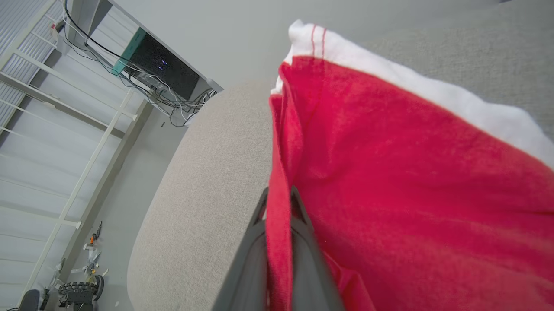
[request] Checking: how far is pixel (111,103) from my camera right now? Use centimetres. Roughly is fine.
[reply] ~174 centimetres.
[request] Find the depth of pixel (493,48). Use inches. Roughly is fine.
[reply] ~8 inches.
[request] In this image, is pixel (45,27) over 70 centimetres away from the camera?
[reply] Yes.
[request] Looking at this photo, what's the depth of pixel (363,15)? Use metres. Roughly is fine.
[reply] ~0.48 metres.
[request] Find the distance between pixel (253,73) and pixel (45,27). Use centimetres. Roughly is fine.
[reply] ~171 centimetres.
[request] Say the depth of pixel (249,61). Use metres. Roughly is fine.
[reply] ~0.77 metres.
